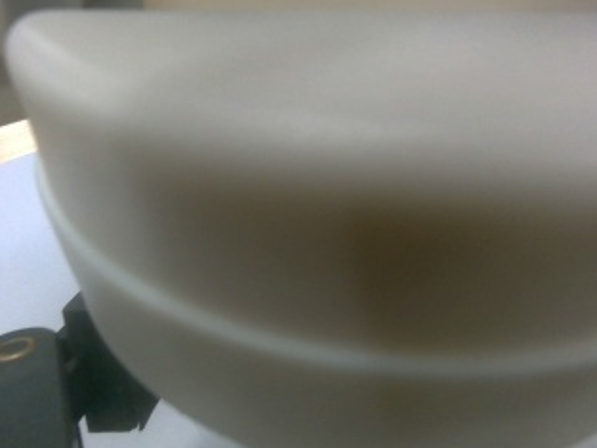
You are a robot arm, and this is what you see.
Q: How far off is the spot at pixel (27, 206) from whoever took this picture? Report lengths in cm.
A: 20.1 cm
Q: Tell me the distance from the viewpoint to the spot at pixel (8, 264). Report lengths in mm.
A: 172 mm
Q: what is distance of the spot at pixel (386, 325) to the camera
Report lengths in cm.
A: 5.2 cm
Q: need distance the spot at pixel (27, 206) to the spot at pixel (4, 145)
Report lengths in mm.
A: 125 mm
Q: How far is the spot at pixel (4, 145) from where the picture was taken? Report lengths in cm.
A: 29.0 cm
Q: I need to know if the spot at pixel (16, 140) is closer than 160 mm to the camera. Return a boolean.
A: False
